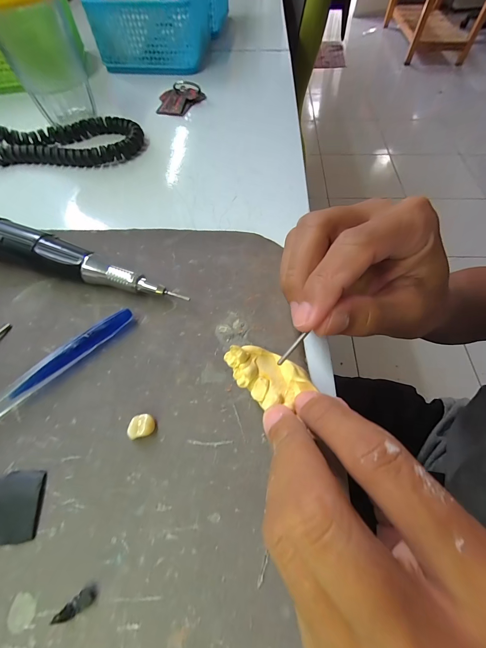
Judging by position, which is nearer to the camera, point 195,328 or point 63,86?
point 195,328

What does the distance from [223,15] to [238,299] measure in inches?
20.81

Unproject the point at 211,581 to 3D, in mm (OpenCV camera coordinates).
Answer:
(-12, 104, 111)

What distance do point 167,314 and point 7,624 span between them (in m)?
0.146

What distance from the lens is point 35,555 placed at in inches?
4.54

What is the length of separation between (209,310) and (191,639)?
14.6 centimetres

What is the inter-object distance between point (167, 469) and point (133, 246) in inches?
6.02

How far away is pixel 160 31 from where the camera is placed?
1.067 feet

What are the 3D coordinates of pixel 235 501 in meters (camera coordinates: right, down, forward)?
(-0.003, 0.080, 0.125)

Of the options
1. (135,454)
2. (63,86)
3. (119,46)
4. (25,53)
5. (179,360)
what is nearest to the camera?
(135,454)

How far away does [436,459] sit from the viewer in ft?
1.103

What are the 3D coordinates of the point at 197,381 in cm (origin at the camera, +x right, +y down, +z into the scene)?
(-2.5, 3.2, 15.3)

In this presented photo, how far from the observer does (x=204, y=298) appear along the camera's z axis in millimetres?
181

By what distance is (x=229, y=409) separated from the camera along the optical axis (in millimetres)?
145

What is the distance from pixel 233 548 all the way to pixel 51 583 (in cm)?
7.4

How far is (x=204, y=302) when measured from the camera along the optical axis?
179mm

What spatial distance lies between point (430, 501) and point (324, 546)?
0.032m

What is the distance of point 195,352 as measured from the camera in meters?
0.161

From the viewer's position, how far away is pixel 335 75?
7.082ft

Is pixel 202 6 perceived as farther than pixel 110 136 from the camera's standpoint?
Yes

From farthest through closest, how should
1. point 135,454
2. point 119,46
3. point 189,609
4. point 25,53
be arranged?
point 119,46 → point 25,53 → point 135,454 → point 189,609

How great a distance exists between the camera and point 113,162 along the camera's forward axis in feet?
0.855
